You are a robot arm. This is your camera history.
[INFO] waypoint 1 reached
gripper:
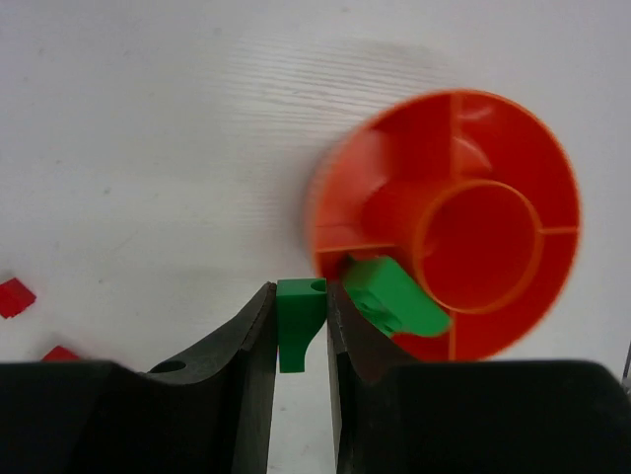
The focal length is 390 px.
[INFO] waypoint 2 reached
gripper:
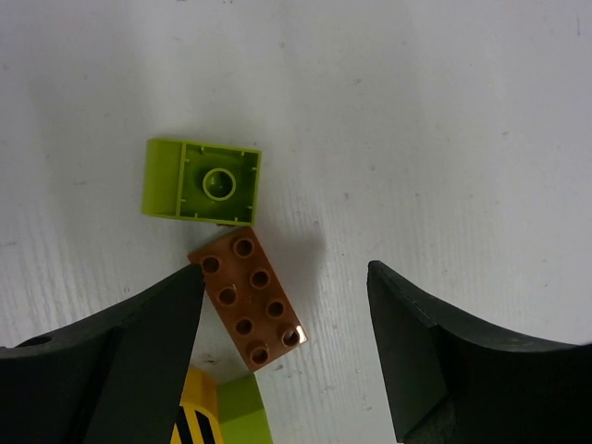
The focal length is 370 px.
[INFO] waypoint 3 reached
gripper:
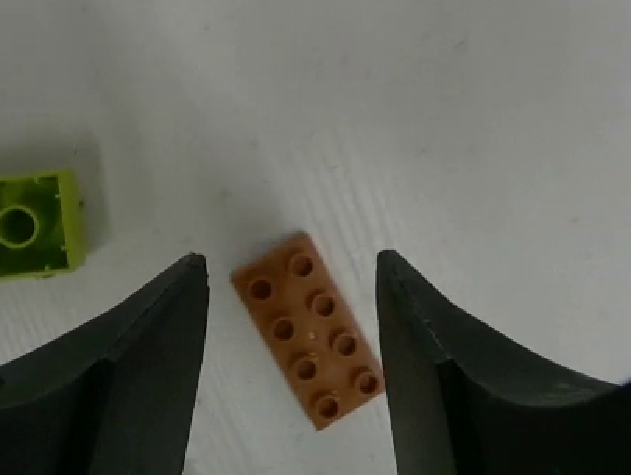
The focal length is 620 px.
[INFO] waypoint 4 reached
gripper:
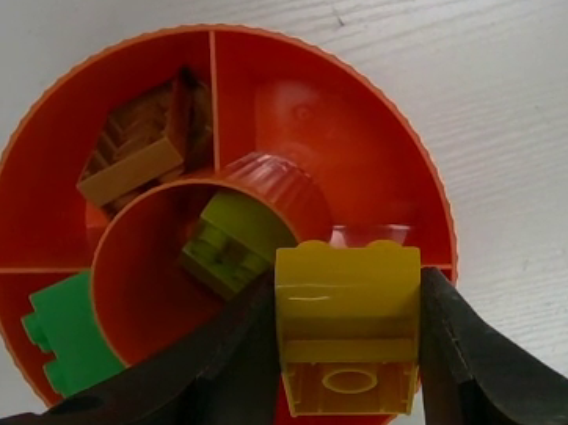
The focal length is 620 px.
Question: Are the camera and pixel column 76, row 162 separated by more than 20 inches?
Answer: no

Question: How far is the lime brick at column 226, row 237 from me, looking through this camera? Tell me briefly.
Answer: Maybe 8.0 inches.

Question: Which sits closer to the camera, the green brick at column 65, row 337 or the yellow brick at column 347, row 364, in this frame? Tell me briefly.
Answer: Going with the yellow brick.

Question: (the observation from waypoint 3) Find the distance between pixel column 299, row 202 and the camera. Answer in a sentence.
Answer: The depth is 8.7 inches.

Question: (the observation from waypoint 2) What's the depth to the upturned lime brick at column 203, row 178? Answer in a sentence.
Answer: The upturned lime brick at column 203, row 178 sits about 5.8 inches away.

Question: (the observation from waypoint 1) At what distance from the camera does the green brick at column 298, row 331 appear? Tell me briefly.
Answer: 5.6 inches.

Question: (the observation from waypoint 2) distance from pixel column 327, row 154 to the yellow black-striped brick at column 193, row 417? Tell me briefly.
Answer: About 5.1 inches, straight-line.

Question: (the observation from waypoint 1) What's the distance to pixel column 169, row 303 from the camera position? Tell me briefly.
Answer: About 11.2 inches.

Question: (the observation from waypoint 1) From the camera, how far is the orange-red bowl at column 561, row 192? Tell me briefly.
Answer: Around 8.4 inches.

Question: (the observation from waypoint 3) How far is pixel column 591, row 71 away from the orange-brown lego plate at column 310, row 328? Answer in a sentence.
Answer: That's roughly 5.7 inches.

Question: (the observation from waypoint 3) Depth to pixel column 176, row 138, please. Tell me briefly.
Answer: Approximately 8.3 inches.

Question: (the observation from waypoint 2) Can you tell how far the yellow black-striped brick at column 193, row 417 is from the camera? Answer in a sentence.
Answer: The camera is 5.6 inches from the yellow black-striped brick at column 193, row 417.

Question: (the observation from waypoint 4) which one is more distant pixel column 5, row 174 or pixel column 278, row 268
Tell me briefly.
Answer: Probably pixel column 5, row 174.

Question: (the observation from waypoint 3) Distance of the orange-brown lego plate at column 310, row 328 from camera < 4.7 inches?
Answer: no

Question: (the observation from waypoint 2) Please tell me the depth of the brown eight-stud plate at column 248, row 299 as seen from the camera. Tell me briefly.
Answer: About 6.5 inches from the camera.

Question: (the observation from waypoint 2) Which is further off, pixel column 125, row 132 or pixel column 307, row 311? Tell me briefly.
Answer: Farther: pixel column 307, row 311

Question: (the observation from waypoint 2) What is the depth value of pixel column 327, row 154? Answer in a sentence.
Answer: The camera is 7.1 inches from pixel column 327, row 154.

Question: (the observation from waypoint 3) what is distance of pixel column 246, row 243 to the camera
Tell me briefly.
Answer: Close to 8.6 inches.

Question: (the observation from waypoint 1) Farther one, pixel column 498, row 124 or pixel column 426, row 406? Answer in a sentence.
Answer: Pixel column 498, row 124 is the more distant one.

